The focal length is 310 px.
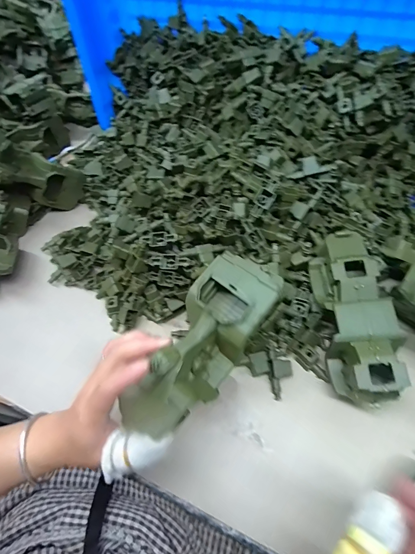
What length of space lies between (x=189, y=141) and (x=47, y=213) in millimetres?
293

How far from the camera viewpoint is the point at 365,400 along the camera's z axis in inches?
12.98

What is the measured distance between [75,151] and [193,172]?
1.228 ft

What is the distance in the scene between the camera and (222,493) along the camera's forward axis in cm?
33.1

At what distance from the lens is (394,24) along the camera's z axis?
47.2 centimetres

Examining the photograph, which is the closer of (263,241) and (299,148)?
(263,241)

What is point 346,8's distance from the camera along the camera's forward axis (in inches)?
19.05

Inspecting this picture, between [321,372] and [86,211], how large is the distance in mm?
482

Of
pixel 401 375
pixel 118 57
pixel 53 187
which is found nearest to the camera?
pixel 401 375

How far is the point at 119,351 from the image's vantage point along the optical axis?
0.269 m

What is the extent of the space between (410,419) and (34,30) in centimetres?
107.2

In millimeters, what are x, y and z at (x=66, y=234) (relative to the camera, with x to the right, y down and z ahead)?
(-224, -67, 495)

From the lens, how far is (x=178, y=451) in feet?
1.146

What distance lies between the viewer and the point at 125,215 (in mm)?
457

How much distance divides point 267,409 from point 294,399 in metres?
0.033

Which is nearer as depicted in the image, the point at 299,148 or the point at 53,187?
the point at 299,148

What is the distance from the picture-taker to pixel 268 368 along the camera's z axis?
0.379m

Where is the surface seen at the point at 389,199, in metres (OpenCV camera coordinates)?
(0.283, -0.120, 0.485)

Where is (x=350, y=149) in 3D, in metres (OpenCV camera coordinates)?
(0.226, -0.202, 0.494)

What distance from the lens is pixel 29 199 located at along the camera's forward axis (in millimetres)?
539

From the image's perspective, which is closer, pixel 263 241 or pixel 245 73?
pixel 263 241

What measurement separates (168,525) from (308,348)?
0.340 m

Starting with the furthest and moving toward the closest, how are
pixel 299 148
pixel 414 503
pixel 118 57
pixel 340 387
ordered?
pixel 118 57
pixel 299 148
pixel 340 387
pixel 414 503
